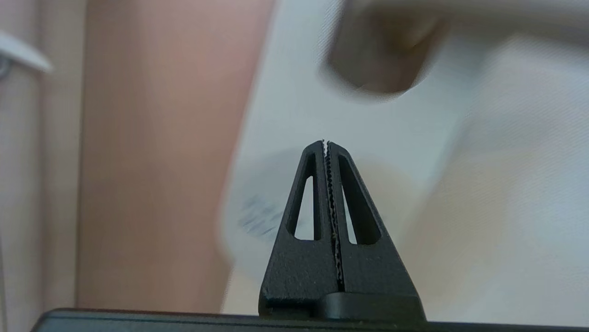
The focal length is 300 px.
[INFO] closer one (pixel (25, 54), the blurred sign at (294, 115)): blurred sign at (294, 115)
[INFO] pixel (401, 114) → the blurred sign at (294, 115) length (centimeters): 6
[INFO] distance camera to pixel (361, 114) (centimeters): 16
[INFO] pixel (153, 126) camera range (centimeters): 30
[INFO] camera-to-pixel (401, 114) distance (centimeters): 16
